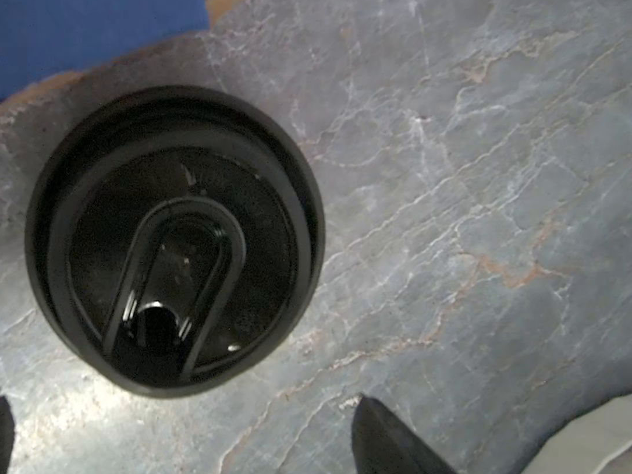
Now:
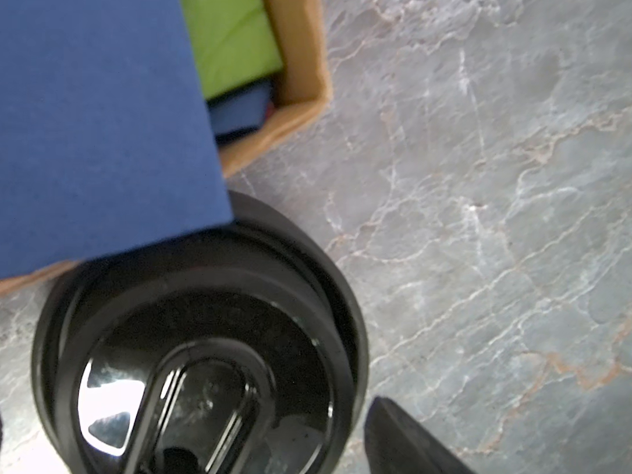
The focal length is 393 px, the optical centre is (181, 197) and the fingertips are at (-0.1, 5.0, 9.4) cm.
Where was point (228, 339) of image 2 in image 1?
[204, 199]
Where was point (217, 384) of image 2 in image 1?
[193, 245]
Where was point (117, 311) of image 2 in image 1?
[104, 170]
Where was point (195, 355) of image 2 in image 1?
[175, 212]
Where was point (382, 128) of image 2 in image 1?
[342, 42]
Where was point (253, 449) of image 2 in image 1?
[224, 304]
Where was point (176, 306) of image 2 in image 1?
[158, 164]
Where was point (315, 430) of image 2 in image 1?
[278, 287]
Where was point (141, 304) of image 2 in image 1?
[127, 162]
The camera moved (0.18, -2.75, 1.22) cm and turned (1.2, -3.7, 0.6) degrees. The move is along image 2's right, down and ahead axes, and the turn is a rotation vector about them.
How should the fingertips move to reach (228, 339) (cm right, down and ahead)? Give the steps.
Same point in image 1: (204, 199)
Lens distortion: small
With the camera's turn undone = (204, 199) rotated by (-1.2, 3.7, -0.6) degrees = (230, 207)
Shift in y = 207 - 339 = -132 px
Pixels from centre = 207 - 197 = 10 px
Depth = (focal length * move down - pixels from centre * move ahead) / shift = (393 * (-2.75) - 10 * 1.22) / (-132) = (-1080.75 - 12.2) / (-132) = -1092.95 / (-132) = 8.3 cm
Right of the camera ≈ 1.0 cm
Down from the camera ≈ 2.8 cm
Offset = (right, down, depth) - fingertips = (1.0, 2.8, 8.3) - (-0.1, 5.0, 9.4) = (1.1, -2.2, -1.1) cm
If I closed now, would that point be between the fingertips? no
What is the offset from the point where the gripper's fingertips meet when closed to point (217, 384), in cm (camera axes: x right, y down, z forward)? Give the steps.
Same point in image 1: (193, 245)
Lens distortion: small
With the camera's turn undone = (193, 245) rotated by (-1.2, 3.7, -0.6) degrees = (219, 253)
Shift in y = 253 - 384 = -131 px
Pixels from centre = 253 - 197 = 56 px
Depth = (focal length * move down - pixels from centre * move ahead) / shift = (393 * (-2.75) - 56 * 1.22) / (-131) = (-1080.75 - 68.32) / (-131) = -1149.07 / (-131) = 8.8 cm
Right of the camera ≈ 0.8 cm
Down from the camera ≈ 3.9 cm
Offset = (right, down, depth) - fingertips = (0.8, 3.9, 8.8) - (-0.1, 5.0, 9.4) = (0.9, -1.1, -0.6) cm
If I closed now, would that point be between the fingertips? maybe
